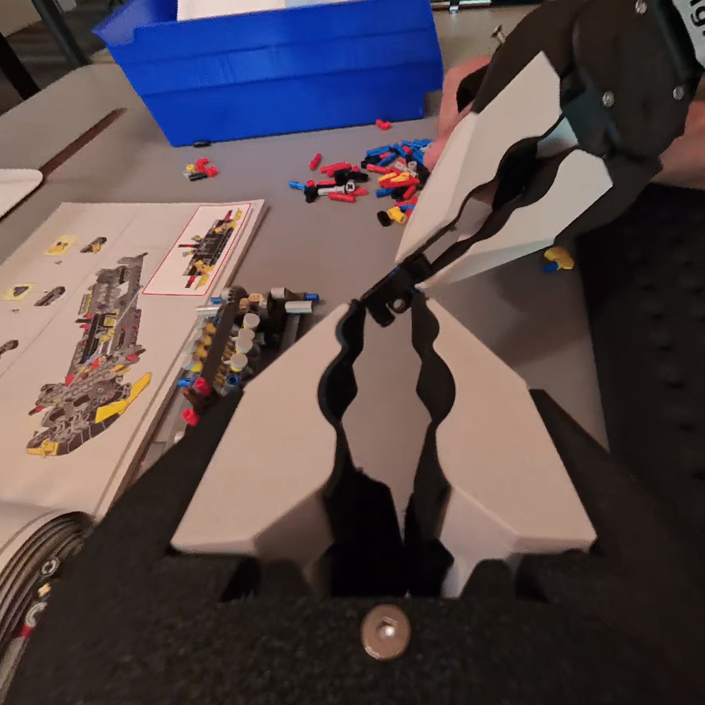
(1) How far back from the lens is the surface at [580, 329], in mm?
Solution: It's about 222 mm away.
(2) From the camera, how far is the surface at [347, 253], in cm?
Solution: Its depth is about 30 cm.
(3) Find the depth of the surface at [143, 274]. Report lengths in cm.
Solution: The surface at [143, 274] sits about 31 cm away.
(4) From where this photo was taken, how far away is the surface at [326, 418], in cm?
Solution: The camera is 9 cm from the surface at [326, 418].
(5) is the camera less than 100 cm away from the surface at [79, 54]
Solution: yes
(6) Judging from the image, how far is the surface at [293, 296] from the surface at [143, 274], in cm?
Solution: Looks like 13 cm.
